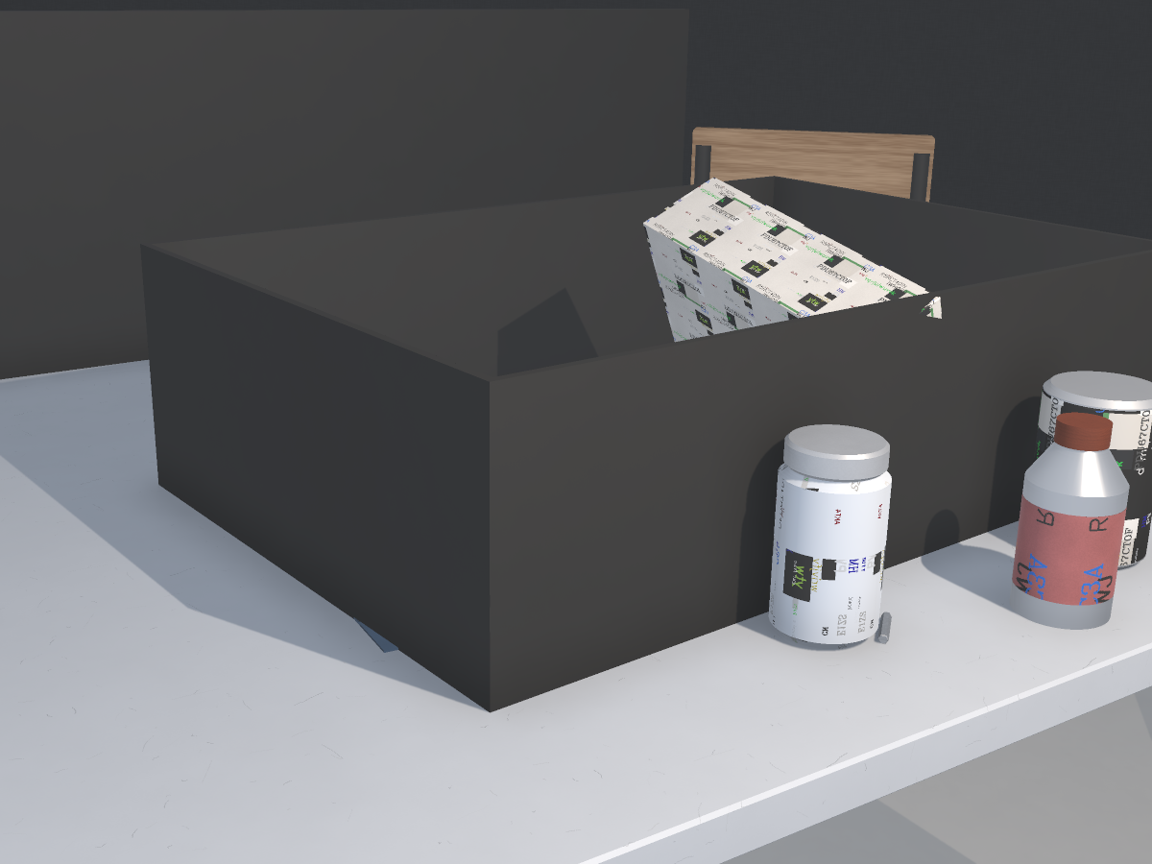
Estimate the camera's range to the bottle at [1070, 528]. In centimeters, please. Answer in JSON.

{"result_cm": 79.5}

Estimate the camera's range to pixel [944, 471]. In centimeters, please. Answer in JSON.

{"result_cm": 90.2}

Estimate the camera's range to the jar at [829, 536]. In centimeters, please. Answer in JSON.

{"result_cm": 75.8}

